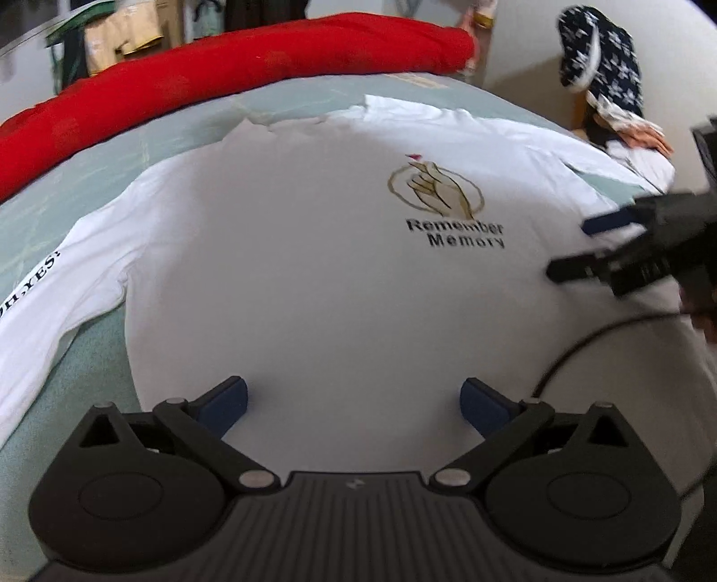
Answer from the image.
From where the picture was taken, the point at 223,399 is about 4.4 in away.
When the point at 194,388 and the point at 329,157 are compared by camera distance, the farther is the point at 329,157.
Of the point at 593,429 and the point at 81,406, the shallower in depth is the point at 593,429.
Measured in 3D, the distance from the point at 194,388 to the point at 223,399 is 1.2 in.
